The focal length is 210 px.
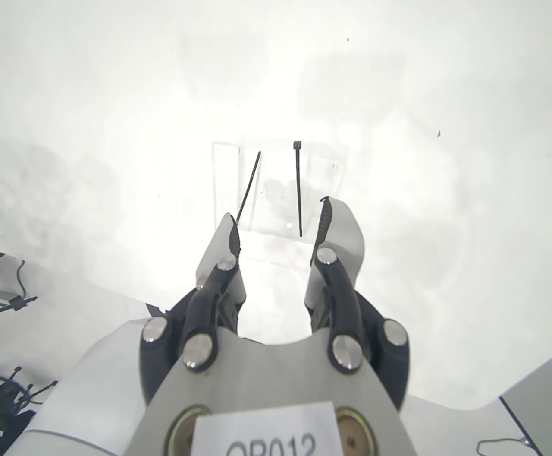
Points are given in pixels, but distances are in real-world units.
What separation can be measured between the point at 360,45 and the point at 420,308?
239 mm

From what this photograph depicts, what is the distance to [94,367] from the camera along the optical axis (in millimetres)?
366

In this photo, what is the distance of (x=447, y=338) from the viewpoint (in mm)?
206

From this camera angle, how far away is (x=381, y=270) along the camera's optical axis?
0.192 m

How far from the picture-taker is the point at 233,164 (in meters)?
0.180

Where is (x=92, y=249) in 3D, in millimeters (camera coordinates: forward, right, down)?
(262, -258, 44)

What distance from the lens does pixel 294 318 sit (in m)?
0.238

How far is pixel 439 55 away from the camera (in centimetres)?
12.6

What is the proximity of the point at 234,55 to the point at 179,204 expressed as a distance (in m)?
0.146

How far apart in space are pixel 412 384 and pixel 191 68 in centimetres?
41.5

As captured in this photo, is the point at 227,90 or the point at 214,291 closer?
the point at 214,291

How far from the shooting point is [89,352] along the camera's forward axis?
408 millimetres

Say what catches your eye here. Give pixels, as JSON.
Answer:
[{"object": "clear sheet", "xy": [224, 172]}]

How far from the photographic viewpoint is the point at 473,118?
5.33 inches

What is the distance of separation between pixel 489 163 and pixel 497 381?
0.252m

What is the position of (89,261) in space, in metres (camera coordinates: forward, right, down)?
(0.272, -0.272, 0.063)

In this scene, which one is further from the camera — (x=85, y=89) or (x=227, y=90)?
(x=85, y=89)

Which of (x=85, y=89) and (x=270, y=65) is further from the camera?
(x=85, y=89)
